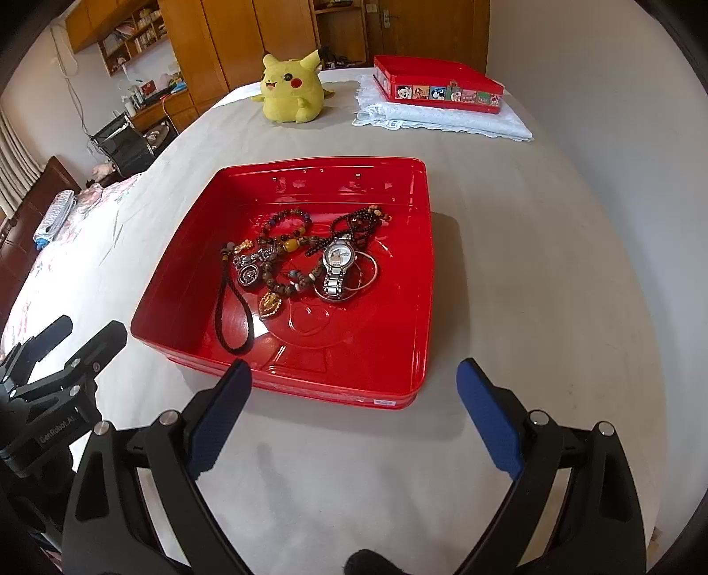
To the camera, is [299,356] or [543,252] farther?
[543,252]

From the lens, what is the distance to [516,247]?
269 millimetres

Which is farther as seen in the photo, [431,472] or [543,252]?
[543,252]

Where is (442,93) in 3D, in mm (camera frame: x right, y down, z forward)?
(169, -381, 406)

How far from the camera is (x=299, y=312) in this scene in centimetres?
25.2

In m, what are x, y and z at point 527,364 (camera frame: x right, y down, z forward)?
(0.156, 0.068, 0.203)

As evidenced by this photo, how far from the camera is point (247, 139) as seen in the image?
45.8 cm

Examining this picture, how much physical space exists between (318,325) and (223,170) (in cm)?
23.1

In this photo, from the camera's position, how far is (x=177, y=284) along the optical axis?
0.242 m

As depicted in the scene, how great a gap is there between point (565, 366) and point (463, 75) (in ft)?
2.272

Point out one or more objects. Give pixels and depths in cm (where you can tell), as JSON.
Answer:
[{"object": "black braided cord", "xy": [230, 314]}, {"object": "steel-link wristwatch", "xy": [337, 266], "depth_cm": 24.9}]

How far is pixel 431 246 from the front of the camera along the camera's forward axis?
0.192m

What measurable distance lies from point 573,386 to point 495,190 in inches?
10.49

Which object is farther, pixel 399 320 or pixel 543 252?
pixel 543 252

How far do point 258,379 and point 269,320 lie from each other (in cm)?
8.5

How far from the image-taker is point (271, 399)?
8.31 inches

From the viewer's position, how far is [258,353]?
9.22 inches

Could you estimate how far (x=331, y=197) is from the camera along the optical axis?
31.3 cm
